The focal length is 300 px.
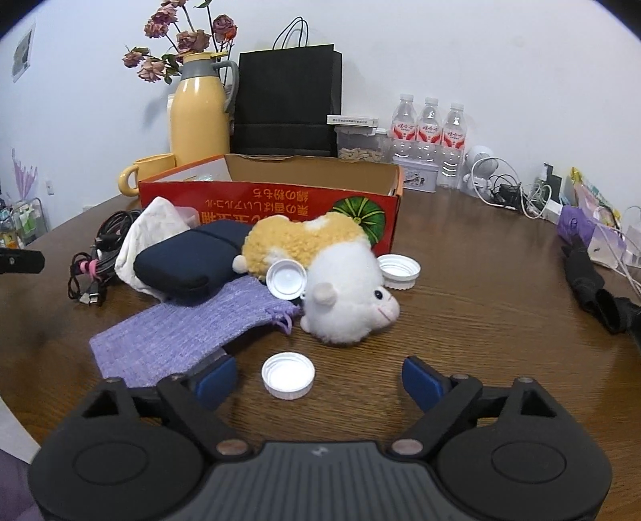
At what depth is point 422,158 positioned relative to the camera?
640mm

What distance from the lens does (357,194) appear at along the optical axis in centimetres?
26.8

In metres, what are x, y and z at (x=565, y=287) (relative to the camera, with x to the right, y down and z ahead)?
(0.306, -0.002, 0.280)

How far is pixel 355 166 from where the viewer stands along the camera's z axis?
46.2 centimetres

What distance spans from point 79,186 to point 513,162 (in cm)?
171.7

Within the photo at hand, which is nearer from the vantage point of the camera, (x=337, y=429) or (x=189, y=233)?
(x=337, y=429)

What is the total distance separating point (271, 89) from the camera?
1.928 feet

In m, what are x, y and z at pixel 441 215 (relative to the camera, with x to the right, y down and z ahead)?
(0.206, -0.127, 0.467)

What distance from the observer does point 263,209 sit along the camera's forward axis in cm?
30.0

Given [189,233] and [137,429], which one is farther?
[189,233]

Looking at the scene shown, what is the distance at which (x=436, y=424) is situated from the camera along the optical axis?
6.5 cm

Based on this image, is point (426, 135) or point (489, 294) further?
point (426, 135)

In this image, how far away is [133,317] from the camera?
0.657 ft

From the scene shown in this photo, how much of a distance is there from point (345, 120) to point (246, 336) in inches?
20.88

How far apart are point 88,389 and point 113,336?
0.048m

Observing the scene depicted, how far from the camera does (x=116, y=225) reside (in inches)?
10.35

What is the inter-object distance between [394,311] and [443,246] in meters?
0.205

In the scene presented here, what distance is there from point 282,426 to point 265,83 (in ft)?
2.379

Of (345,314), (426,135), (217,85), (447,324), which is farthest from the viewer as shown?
(426,135)

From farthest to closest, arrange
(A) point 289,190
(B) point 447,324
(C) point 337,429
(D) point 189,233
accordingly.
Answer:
(A) point 289,190 → (D) point 189,233 → (B) point 447,324 → (C) point 337,429

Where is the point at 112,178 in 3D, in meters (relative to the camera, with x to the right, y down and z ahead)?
(-0.862, -0.461, 0.950)

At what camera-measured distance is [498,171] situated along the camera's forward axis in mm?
614

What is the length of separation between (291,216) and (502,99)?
68.0cm
